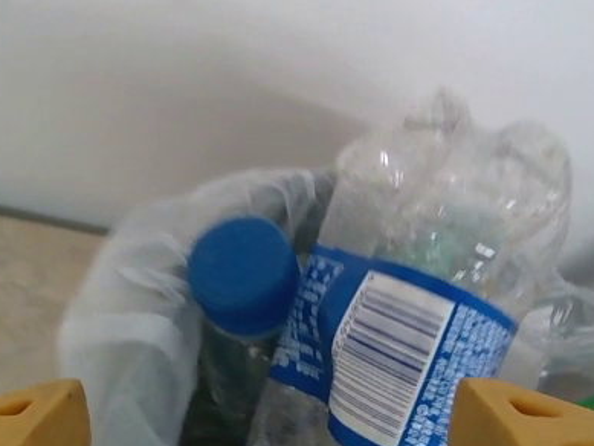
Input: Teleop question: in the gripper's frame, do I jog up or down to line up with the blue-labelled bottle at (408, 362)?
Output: down
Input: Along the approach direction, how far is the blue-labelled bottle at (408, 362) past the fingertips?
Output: 1.5 in
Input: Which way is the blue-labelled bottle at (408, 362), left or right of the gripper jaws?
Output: right
